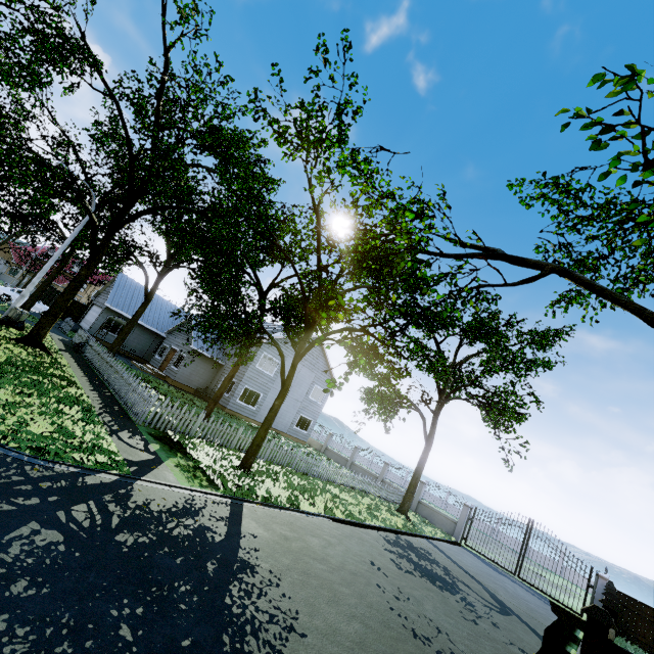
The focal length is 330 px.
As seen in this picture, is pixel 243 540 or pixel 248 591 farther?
pixel 243 540

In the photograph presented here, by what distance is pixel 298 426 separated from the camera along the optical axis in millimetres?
30484

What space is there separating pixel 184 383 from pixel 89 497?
22055mm

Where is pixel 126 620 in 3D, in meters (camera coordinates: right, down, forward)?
(-2.19, 3.21, 3.57)

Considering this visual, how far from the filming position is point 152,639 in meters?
3.52

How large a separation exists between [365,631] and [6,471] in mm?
6488

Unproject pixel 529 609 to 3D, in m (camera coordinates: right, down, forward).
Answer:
(8.41, 11.72, 13.56)

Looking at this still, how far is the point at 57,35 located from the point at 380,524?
21.6 meters

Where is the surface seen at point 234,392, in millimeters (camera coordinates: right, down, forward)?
(-7128, 5080, 25203)

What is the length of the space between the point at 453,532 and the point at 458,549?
3270 mm

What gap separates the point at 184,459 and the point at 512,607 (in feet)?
44.1

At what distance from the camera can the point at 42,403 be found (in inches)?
333

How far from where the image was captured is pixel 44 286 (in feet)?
81.5

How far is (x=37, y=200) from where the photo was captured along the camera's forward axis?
1209cm

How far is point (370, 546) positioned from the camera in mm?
10992

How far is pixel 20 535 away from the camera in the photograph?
399cm

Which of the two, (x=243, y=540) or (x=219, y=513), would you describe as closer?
(x=243, y=540)

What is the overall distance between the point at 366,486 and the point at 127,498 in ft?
58.4

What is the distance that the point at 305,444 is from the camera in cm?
3134

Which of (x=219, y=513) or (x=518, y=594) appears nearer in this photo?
(x=219, y=513)

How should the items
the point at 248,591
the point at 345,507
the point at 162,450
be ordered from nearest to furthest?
the point at 248,591 → the point at 162,450 → the point at 345,507

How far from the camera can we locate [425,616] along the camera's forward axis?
25.1 feet

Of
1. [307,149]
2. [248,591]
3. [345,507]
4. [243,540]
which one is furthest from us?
[345,507]
